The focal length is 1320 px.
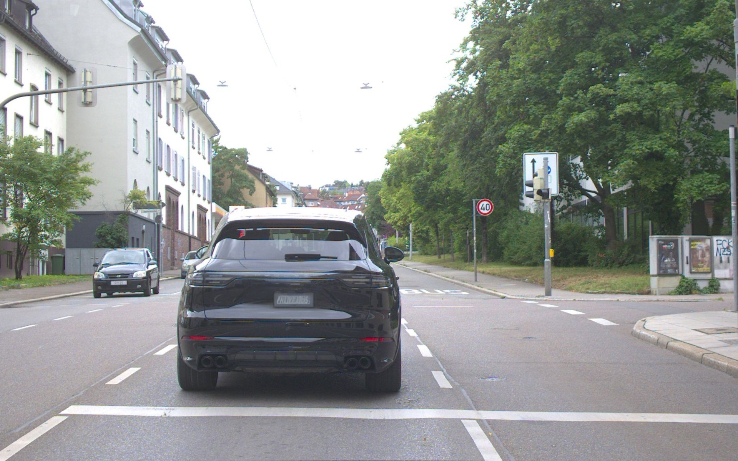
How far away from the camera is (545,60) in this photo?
133ft

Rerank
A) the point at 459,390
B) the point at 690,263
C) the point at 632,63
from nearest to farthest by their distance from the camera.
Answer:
1. the point at 459,390
2. the point at 690,263
3. the point at 632,63

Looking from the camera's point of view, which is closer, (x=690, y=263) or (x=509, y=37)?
(x=690, y=263)

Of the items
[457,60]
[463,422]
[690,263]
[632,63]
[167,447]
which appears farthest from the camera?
[457,60]

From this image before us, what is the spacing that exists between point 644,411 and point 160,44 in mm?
59558

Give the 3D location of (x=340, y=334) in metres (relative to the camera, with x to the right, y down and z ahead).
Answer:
(-0.21, 0.88, 10.77)

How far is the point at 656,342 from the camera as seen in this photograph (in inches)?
689

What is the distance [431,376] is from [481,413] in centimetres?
269

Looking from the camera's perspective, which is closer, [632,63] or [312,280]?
[312,280]

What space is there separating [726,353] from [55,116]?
48.8 metres

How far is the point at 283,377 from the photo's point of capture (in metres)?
10.9

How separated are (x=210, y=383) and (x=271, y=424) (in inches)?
57.0

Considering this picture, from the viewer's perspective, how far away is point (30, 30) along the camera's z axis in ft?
178

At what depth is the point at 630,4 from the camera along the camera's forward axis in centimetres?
4255

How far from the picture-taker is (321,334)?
1072 centimetres

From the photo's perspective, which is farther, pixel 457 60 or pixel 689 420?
pixel 457 60

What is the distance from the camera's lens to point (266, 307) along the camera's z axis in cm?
1076

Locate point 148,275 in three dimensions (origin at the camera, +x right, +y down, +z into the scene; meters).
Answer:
(-6.37, 1.45, 38.57)

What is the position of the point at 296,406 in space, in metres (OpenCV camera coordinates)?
(-0.59, 1.51, 11.05)

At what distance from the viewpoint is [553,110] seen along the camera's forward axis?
3998 centimetres

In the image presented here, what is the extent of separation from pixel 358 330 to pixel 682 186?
30965mm

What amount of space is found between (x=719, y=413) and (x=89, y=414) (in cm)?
520

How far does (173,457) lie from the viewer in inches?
336
